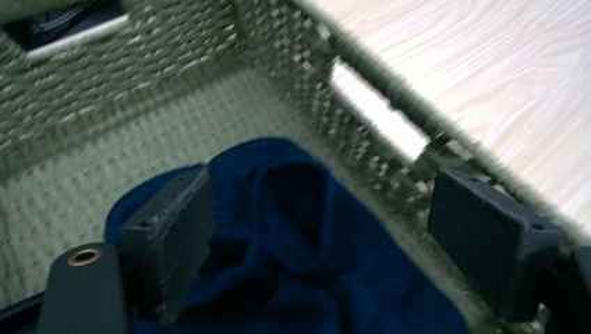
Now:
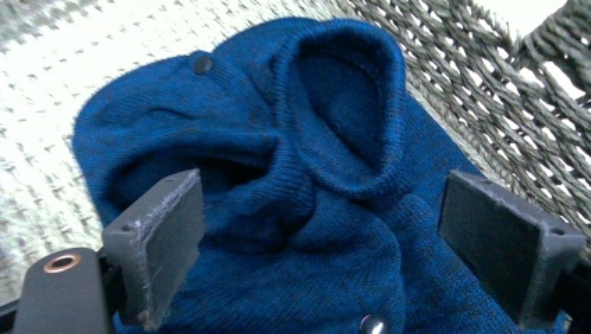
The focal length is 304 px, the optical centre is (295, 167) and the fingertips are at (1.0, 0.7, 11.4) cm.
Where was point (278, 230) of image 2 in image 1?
[252, 300]
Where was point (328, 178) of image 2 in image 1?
[285, 262]
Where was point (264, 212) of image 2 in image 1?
[240, 288]
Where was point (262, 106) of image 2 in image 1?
[243, 208]
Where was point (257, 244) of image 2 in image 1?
[236, 312]
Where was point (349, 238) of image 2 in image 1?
[302, 306]
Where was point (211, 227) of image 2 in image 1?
[203, 300]
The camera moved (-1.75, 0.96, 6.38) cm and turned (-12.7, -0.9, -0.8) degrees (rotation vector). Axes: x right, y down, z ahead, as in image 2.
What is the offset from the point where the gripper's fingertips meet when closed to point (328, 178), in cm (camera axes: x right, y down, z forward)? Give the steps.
In image 1: (285, 262)
Lens distortion: small
Corrected for the turn = (285, 262) rotated by (12.7, 0.9, 0.8) degrees = (289, 192)
Shift in x = 289 − 328 = -39 px
Pixels from centre = 289 − 295 = -6 px
Depth = (focal length × move right − pixels from centre × move ahead) ÷ shift = (304 × (-1.75) − (-6) × 6.38) ÷ (-39) = (-532 − (-38.28)) ÷ (-39) = -493.72 ÷ (-39) = 12.7 cm
Right of the camera = (x − centre x) × depth ÷ focal length = (328 − 295) × 12.7 ÷ 304 = 1.4 cm
Down from the camera = (y − centre y) × depth ÷ focal length = (178 − 167) × 12.7 ÷ 304 = 0.5 cm
Offset = (right, down, depth) − fingertips = (1.4, 0.5, 12.7) − (1.0, 0.7, 11.4) = (0.4, -0.2, 1.3) cm
Between the fingers? maybe
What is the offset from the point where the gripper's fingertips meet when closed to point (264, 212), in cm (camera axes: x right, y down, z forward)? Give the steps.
In image 1: (240, 288)
Lens distortion: small
Corrected for the turn = (240, 288) rotated by (12.7, 0.9, 0.8) degrees = (247, 214)
Shift in x = 247 − 264 = -17 px
Pixels from centre = 247 − 295 = -48 px
Depth = (focal length × move right − pixels from centre × move ahead) ÷ shift = (304 × (-1.75) − (-48) × 6.38) ÷ (-17) = (-532 − (-306.24)) ÷ (-17) = -225.76 ÷ (-17) = 13.3 cm
Right of the camera = (x − centre x) × depth ÷ focal length = (264 − 295) × 13.3 ÷ 304 = -1.4 cm
Down from the camera = (y − centre y) × depth ÷ focal length = (212 − 167) × 13.3 ÷ 304 = 2.0 cm
Offset = (right, down, depth) − fingertips = (-1.4, 2.0, 13.3) − (1.0, 0.7, 11.4) = (-2.4, 1.3, 1.9) cm
Between the fingers? maybe
